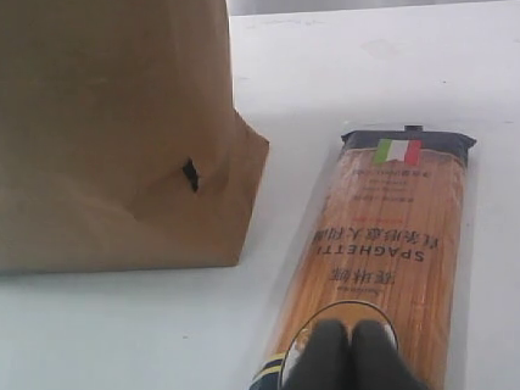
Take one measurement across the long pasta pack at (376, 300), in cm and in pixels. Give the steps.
Physical span ≈ 8.9 cm
Edges: (297, 270), (449, 328)
Apparent span = √((449 - 297)² + (328 - 270)²) = 163 px
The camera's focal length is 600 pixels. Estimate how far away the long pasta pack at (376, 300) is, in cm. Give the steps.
Depth = focal length × physical span / apparent span = 600 × 8.9 / 163 = 32.8 cm
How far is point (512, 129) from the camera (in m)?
0.46
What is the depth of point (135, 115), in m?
0.31
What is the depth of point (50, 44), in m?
0.27
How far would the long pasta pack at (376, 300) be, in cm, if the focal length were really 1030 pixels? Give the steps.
Depth = focal length × physical span / apparent span = 1030 × 8.9 / 163 = 56.2 cm
